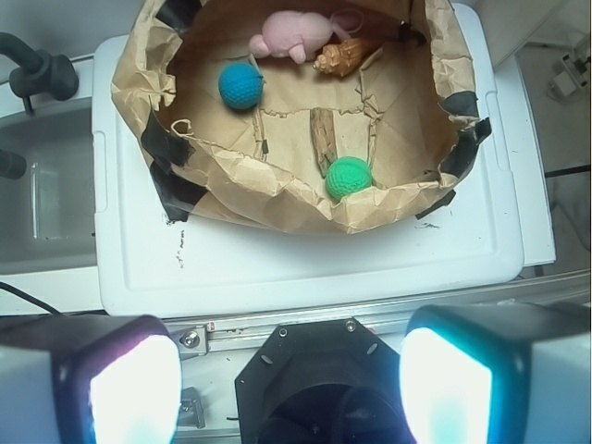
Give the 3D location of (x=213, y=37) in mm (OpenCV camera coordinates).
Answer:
(-67, -187, 292)

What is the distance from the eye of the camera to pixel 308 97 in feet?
0.994

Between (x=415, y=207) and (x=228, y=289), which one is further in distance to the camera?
(x=228, y=289)

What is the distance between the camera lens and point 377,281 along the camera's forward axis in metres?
0.285

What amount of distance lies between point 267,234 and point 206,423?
0.618 ft

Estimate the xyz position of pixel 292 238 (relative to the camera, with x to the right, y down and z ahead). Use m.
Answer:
(0.011, 0.011, 0.292)

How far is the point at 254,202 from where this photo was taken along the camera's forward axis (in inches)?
7.47

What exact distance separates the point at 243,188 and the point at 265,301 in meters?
0.141

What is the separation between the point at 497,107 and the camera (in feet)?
0.970

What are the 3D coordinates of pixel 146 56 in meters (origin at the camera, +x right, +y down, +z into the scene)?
(-0.094, -0.119, 0.206)

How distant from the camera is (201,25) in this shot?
0.276 meters

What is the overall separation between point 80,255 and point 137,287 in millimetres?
71

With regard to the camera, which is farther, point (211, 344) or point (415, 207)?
point (211, 344)

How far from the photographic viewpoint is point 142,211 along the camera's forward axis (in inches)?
11.80

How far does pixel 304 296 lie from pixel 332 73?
22.3 centimetres

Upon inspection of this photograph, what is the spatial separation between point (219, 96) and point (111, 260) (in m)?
0.196

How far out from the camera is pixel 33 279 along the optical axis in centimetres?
30.1

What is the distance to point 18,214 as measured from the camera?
0.310 meters

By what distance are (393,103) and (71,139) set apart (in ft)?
1.108

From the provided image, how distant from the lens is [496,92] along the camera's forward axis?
29.7cm

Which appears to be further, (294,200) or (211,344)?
(211,344)
